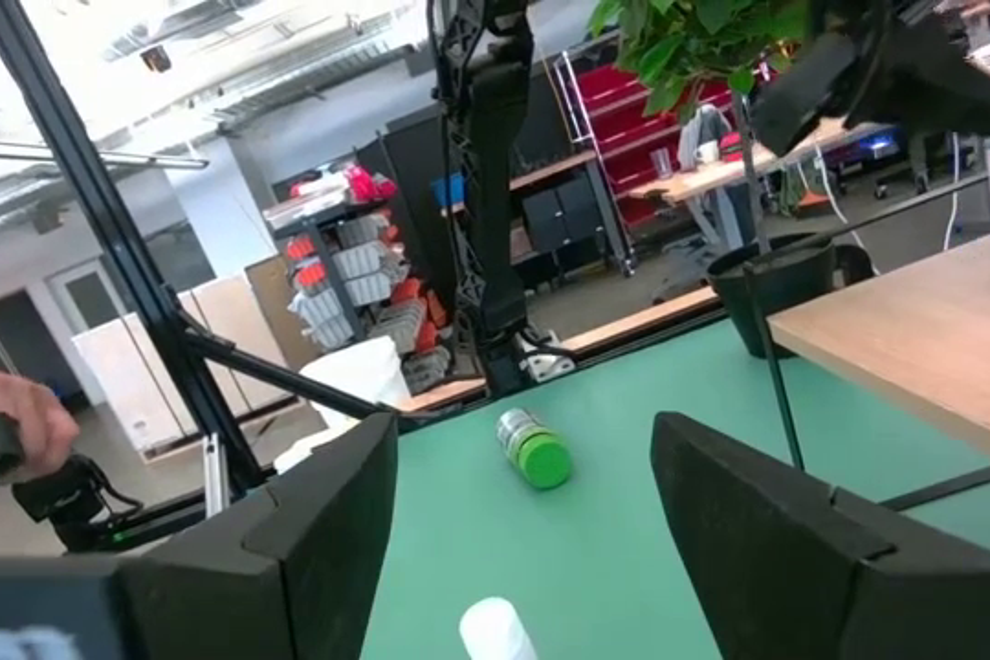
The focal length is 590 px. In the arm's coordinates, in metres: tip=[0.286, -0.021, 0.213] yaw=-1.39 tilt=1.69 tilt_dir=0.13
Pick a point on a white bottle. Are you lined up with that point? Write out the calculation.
White bottle: at (494, 633)
Going straight down, the gripper lands: below the picture
Offset right in the picture ~ -0.063 m
Offset up in the picture ~ 0.157 m
Picture right, in the arm's axes = (cos(yaw), sin(yaw)) = (cos(-1.39), sin(-1.39)) = (0.180, -0.984)
Picture up, in the arm's axes = (-sin(yaw), cos(yaw)) = (0.984, 0.180)
Move = offset right * picture right + offset up * picture up = -0.063 * (0.180, -0.984) + 0.157 * (0.984, 0.180) = (0.143, 0.090) m
New position = tip + move = (0.286, -0.021) + (0.143, 0.090) = (0.429, 0.069) m
Distance to move = sqrt(0.143**2 + 0.090**2) = 0.169 m
Lined up (within 0.02 m)? 0.169 >= 0.02, so no
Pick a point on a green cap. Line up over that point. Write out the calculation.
Green cap: at (543, 459)
Going straight down, the gripper lands: below the picture
Offset right in the picture ~ -0.017 m
Offset up in the picture ~ 0.375 m
Picture right, in the arm's axes = (cos(yaw), sin(yaw)) = (cos(-1.39), sin(-1.39)) = (0.180, -0.984)
Picture up, in the arm's axes = (-sin(yaw), cos(yaw)) = (0.984, 0.180)
Move = offset right * picture right + offset up * picture up = -0.017 * (0.180, -0.984) + 0.375 * (0.984, 0.180) = (0.366, 0.084) m
New position = tip + move = (0.286, -0.021) + (0.366, 0.084) = (0.652, 0.063) m
Distance to move = sqrt(0.366**2 + 0.084**2) = 0.376 m
Already lined up (within 0.02 m)? 0.376 >= 0.02, so no
